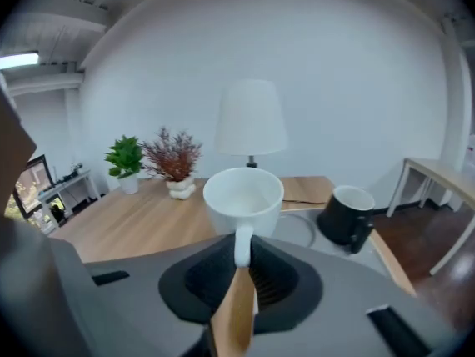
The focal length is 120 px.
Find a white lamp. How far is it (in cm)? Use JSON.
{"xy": [251, 128], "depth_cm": 26.1}
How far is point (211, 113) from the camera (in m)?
0.528
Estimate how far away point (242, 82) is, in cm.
24.7
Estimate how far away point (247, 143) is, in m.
0.268
